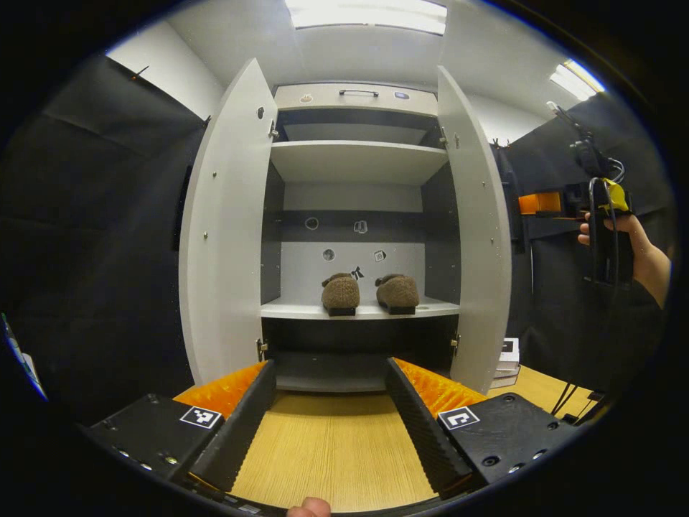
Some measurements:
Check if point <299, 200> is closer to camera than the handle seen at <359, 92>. nope
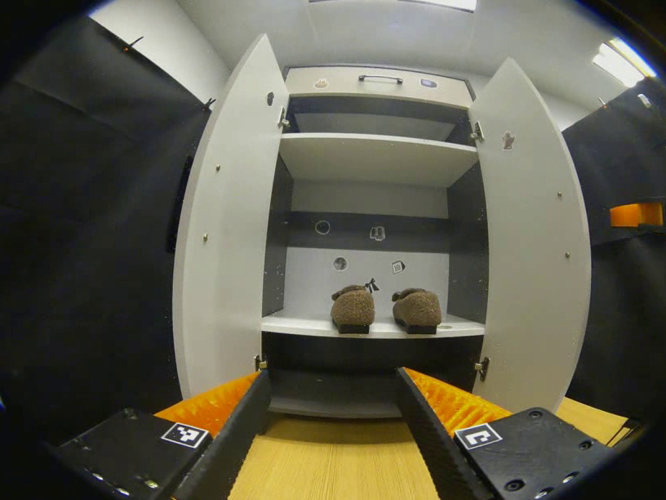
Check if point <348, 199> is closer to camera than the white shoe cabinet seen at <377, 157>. nope
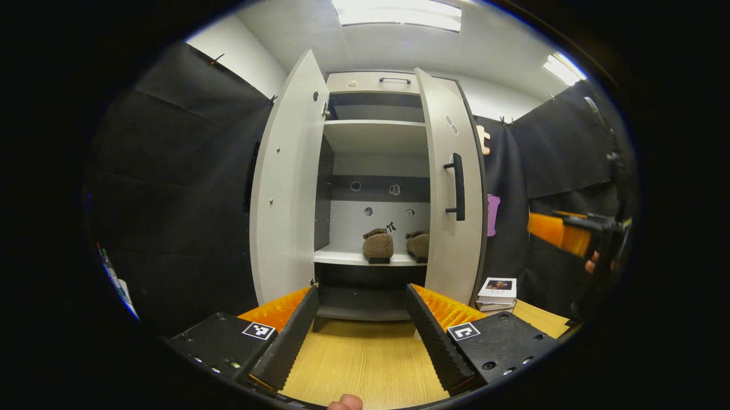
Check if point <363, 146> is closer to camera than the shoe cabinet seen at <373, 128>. nope
